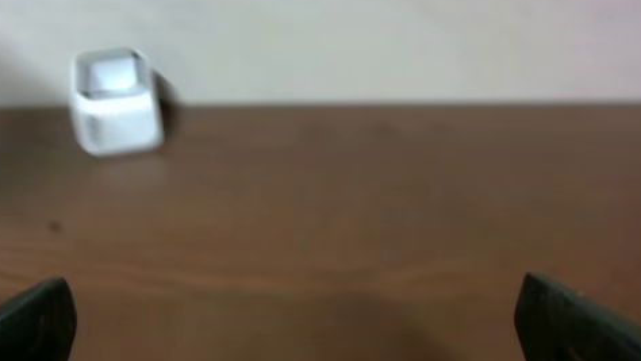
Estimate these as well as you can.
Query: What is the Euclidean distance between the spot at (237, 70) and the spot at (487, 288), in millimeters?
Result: 417 millimetres
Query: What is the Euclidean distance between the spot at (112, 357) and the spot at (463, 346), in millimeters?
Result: 222 millimetres
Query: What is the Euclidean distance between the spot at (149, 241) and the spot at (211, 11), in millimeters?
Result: 324 millimetres
